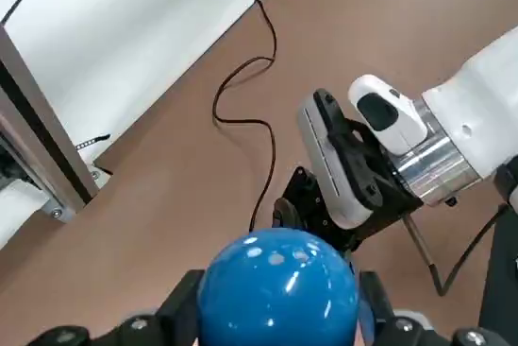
The gripper is lined up with the metal post at pixel x=36, y=138 once it moves 9.0 inches left and 2.1 inches up.
From the viewpoint of this photo, the metal post at pixel x=36, y=138 is 12.5 inches away.
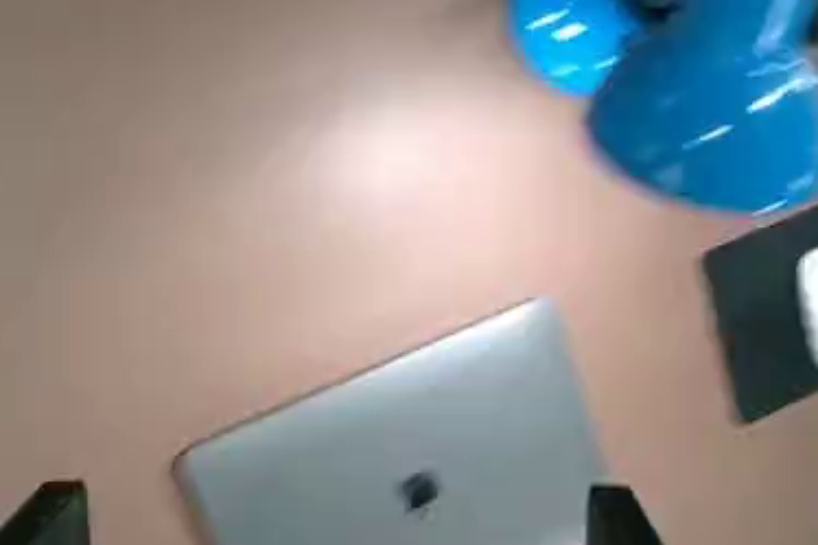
The gripper is lined up with the lampshade at pixel x=714, y=112 once it moves 5.4 inches right and 2.8 inches up.
From the viewpoint of this photo, the lampshade at pixel x=714, y=112 is 13.6 inches away.
